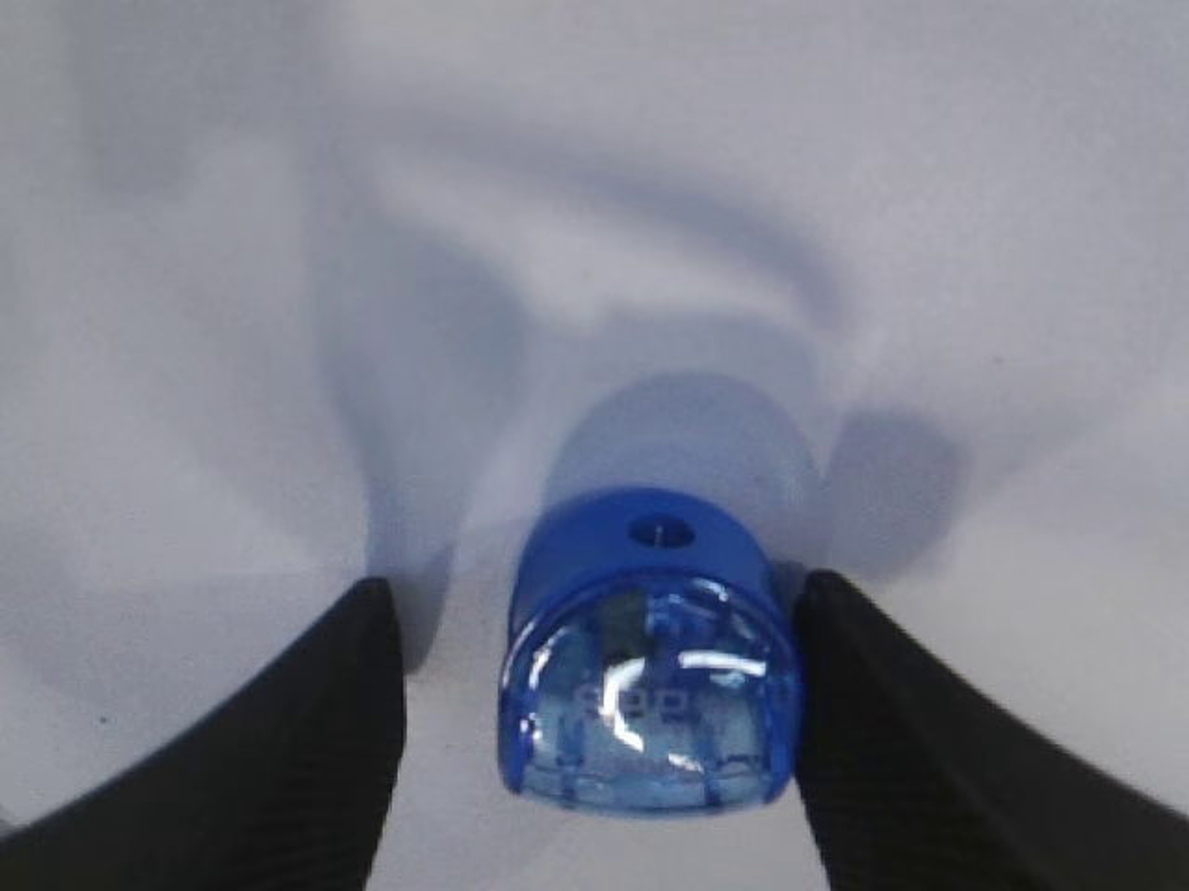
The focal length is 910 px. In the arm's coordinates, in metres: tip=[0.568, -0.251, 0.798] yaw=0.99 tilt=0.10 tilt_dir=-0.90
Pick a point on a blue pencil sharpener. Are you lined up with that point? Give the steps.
Blue pencil sharpener: at (651, 682)
Spot straight below the gripper: (590, 601)
Error right in the image ≈ 0.007 m
Error up in the image ≈ 0.001 m
Image right, in the arm's axes = (cos(yaw), sin(yaw)) = (cos(0.99), sin(0.99)) = (0.549, 0.836)
Image up, in the arm's axes = (-sin(yaw), cos(yaw)) = (-0.836, 0.549)
Move = error right · image right + error up · image up = 0.007 · (0.549, 0.836) + 0.001 · (-0.836, 0.549) = (0.003, 0.006) m
Goal = tip + move = (0.568, -0.251) + (0.003, 0.006) = (0.571, -0.245) m
Distance to move = √(0.003² + 0.006²) = 0.007 m
Lined up (within 0.02 m)? 0.007 < 0.02, so yes
